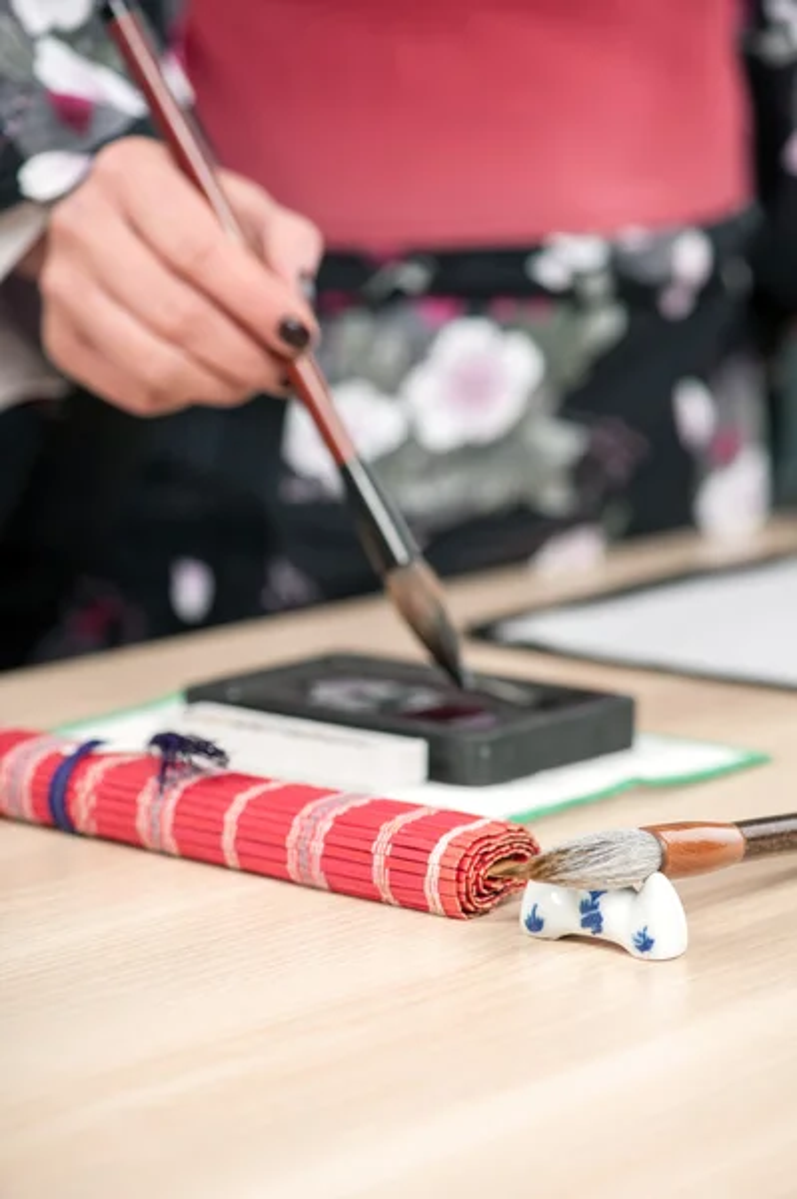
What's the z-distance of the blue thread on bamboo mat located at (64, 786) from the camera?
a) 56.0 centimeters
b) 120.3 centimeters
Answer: b)
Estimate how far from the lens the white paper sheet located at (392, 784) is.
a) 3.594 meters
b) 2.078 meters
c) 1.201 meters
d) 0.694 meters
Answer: c)
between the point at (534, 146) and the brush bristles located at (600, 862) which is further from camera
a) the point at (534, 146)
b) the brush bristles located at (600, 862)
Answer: a)
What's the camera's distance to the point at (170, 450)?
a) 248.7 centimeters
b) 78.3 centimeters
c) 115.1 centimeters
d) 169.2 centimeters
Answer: d)
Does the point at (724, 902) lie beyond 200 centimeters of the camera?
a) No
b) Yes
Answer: a)
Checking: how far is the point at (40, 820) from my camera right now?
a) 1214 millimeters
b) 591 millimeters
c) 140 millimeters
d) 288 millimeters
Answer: a)
